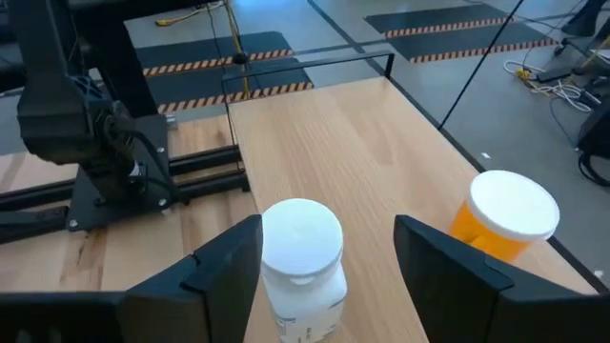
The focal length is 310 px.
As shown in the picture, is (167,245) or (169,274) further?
(167,245)

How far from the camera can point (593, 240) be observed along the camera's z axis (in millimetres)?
1364

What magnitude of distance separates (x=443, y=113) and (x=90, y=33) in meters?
1.953

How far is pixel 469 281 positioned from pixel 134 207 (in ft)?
1.386

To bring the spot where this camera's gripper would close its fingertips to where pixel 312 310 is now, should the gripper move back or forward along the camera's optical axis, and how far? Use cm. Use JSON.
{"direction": "forward", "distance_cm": 3.0}

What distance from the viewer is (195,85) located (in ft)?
7.068

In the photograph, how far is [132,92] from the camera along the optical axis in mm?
729

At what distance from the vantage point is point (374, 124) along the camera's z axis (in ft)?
1.070

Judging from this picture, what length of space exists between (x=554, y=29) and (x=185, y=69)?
11.240 ft

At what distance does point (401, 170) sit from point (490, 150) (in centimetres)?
180.6

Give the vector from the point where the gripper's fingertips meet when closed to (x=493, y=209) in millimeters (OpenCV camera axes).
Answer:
(92, 1, 56)

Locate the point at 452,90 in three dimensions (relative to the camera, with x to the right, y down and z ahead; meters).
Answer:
(1.072, -0.596, 2.206)

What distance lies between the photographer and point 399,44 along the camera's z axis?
8.871 feet

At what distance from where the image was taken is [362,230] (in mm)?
236

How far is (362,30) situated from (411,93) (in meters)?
1.095

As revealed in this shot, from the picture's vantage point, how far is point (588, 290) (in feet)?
0.664

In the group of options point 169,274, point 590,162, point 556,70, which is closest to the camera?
point 169,274

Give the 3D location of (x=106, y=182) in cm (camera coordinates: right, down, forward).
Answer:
(-24.4, 1.1, 38.3)

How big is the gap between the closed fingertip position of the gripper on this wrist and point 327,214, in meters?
0.034

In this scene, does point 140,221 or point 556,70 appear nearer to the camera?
point 140,221

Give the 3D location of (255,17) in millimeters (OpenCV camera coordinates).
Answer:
(-467, -1561, 3091)

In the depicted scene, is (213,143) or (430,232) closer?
(430,232)

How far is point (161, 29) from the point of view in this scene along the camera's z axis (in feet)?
9.248

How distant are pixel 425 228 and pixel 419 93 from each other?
2301 millimetres

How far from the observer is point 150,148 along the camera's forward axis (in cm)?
40.4

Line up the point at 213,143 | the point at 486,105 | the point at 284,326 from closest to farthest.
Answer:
the point at 284,326 → the point at 213,143 → the point at 486,105

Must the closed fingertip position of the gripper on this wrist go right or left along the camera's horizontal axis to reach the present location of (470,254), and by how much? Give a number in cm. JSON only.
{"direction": "right", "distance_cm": 3.0}
